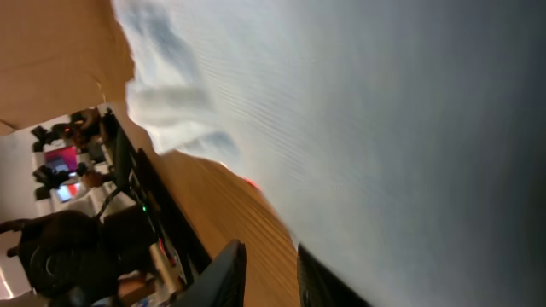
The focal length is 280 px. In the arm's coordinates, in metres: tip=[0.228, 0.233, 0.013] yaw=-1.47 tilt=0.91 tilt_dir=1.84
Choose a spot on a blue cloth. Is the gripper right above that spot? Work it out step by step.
Blue cloth: pixel (384, 128)
Going straight down, the gripper lands at: (325, 218)
Error right in the picture ≈ 0.016 m
Error up in the picture ≈ 0.046 m
Picture right, in the arm's axes = (cos(yaw), sin(yaw)) = (cos(-1.47), sin(-1.47)) = (0.101, -0.995)
Picture up, in the arm's axes = (-sin(yaw), cos(yaw)) = (0.995, 0.101)
Move = error right × picture right + error up × picture up = 0.016 × (0.101, -0.995) + 0.046 × (0.995, 0.101) = (0.047, -0.011) m
Goal = tip + move = (0.228, 0.233) + (0.047, -0.011) = (0.275, 0.222) m
Distance to move = √(0.047² + (-0.011)²) = 0.048 m
Lined up (within 0.02 m)? 0.048 ≥ 0.02, so no
